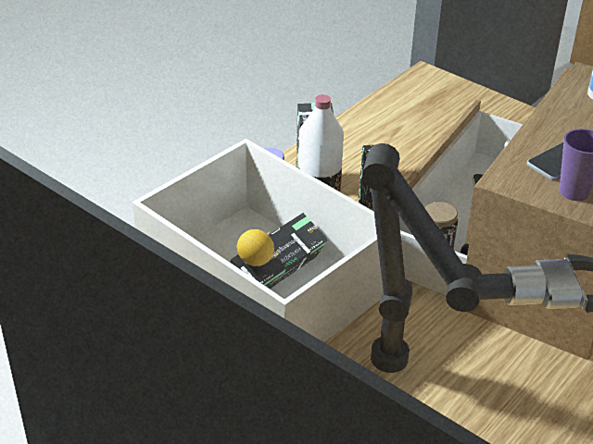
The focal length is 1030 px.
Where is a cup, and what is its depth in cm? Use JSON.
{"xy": [577, 165], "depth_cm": 171.2}
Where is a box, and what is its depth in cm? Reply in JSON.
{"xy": [287, 252], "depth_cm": 197.9}
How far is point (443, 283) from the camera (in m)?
1.979
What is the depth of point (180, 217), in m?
2.054
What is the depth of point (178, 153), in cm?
349.3
